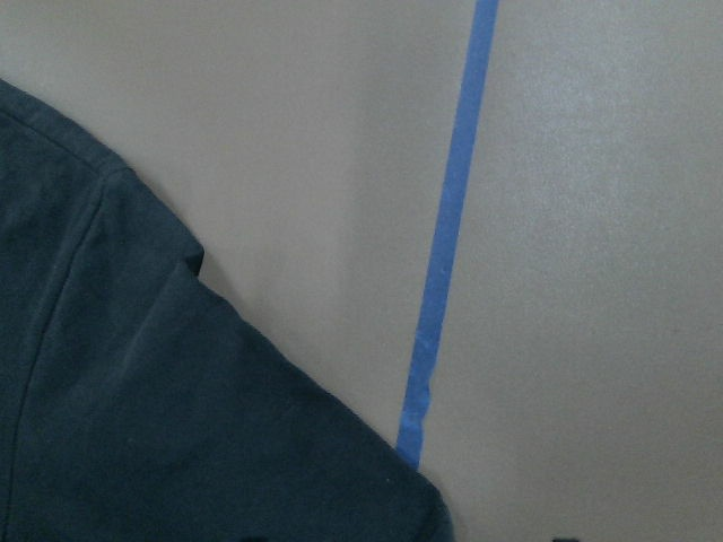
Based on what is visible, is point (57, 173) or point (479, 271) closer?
point (479, 271)

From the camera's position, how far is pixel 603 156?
21.7 centimetres

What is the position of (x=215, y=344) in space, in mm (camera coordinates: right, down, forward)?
(-63, 32, 224)

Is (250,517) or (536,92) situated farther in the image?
(536,92)

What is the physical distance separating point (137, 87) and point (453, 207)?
17.5 centimetres

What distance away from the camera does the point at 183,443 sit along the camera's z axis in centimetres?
21.8

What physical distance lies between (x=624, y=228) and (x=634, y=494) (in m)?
0.100

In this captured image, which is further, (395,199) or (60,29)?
(60,29)

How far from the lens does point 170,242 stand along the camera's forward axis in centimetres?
23.7

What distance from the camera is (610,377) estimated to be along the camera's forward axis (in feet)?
0.647

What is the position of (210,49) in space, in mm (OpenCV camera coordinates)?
(-78, -113, 267)

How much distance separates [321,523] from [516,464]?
78 millimetres

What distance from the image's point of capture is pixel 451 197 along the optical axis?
0.226 metres

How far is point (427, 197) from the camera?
8.96 inches

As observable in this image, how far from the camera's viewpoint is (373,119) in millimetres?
241

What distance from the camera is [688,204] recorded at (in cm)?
20.7

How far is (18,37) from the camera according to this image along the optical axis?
0.293 metres

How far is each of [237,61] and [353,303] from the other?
0.138 meters

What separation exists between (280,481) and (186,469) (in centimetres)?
4.1

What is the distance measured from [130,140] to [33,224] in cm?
6.2

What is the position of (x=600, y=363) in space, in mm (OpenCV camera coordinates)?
(90, 36, 199)

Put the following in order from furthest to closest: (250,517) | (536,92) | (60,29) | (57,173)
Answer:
1. (60,29)
2. (57,173)
3. (536,92)
4. (250,517)

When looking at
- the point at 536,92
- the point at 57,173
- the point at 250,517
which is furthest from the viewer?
the point at 57,173
